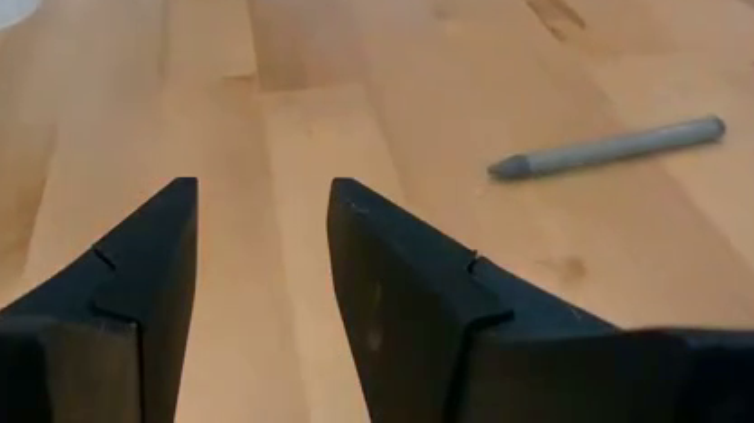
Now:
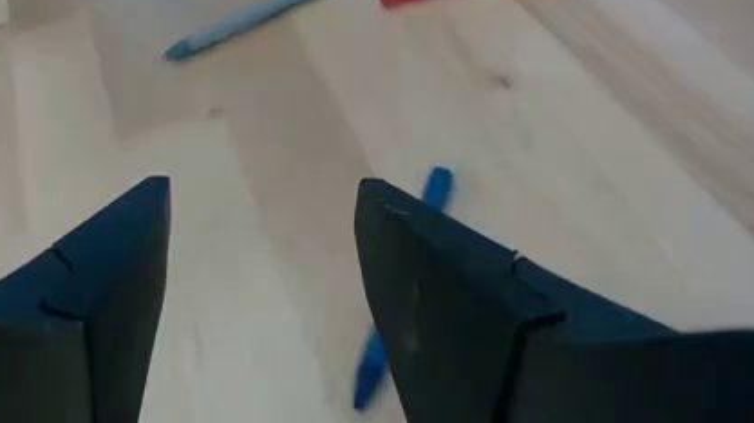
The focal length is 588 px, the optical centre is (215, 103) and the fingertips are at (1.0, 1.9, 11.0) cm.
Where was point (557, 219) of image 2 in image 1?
out of view
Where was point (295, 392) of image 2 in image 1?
out of view
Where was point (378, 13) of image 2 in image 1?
out of view
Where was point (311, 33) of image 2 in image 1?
[707, 191]
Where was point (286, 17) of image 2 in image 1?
[659, 160]
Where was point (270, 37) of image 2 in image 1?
[632, 180]
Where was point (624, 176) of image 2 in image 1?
out of view
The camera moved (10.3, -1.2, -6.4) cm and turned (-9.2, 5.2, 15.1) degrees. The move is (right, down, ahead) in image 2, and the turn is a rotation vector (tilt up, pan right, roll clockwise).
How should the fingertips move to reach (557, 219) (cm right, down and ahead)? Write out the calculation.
In image 1: out of view, so can't triangulate
Depth by eye ≈ 19.8 cm
Right of the camera ≈ 11.7 cm
Down from the camera ≈ 4.0 cm
Offset = (right, down, depth) - fingertips = (11.7, 4.0, 19.8) - (1.0, 1.9, 11.0) = (10.7, 2.1, 8.8) cm
Would closing now pinch that exact spot? no
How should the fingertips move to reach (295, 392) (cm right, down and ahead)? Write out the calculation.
In image 1: out of view, so can't triangulate
Depth by eye ≈ 18.6 cm
Right of the camera = (x - centre x) · depth / focal length = (295 - 215) · 18.6 / 588 = 2.5 cm
Down from the camera = (y - centre y) · depth / focal length = (392 - 103) · 18.6 / 588 = 9.1 cm
Offset = (right, down, depth) - fingertips = (2.5, 9.1, 18.6) - (1.0, 1.9, 11.0) = (1.5, 7.2, 7.6) cm
Would closing now pinch that exact spot? no
